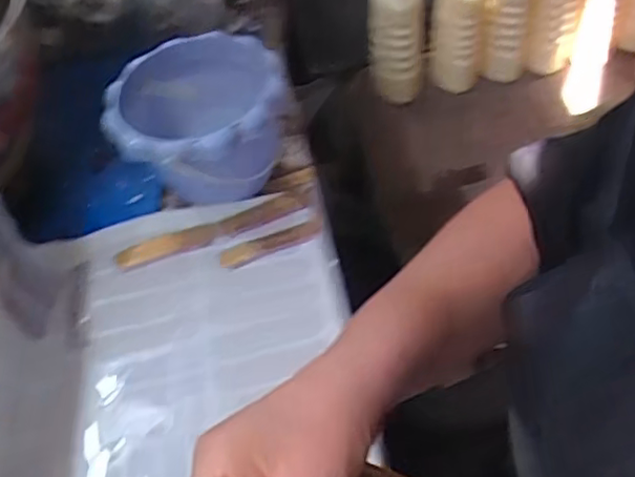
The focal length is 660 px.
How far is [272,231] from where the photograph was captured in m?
0.61

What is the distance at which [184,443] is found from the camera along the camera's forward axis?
0.49 metres

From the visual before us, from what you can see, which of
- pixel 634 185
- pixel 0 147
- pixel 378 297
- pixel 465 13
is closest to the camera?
pixel 634 185

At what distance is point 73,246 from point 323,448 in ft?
1.33

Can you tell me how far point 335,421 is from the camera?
11.42 inches

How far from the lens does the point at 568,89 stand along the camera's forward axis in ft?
3.48

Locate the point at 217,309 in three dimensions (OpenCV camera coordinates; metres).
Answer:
(-0.085, 0.060, 0.562)

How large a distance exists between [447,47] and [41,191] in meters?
0.68

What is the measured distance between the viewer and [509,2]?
103.8 cm

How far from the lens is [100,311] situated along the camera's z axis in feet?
1.87

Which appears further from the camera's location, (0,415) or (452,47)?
(452,47)

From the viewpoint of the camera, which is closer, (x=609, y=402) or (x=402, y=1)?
(x=609, y=402)

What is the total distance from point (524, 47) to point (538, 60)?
1.54 inches

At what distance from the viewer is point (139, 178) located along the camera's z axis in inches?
26.14

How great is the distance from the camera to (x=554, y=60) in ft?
3.63

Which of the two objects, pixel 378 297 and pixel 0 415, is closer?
pixel 378 297

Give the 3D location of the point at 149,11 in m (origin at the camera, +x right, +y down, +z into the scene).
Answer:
(-0.195, -0.264, 0.768)

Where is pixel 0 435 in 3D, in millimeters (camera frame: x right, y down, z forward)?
(-227, 141, 474)

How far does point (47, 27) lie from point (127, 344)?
0.41 m

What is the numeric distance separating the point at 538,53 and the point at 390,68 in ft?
0.83

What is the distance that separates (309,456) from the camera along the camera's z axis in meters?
0.28

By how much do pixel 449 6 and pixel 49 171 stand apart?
645 millimetres

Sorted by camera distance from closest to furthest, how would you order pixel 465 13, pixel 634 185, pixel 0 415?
pixel 634 185
pixel 0 415
pixel 465 13
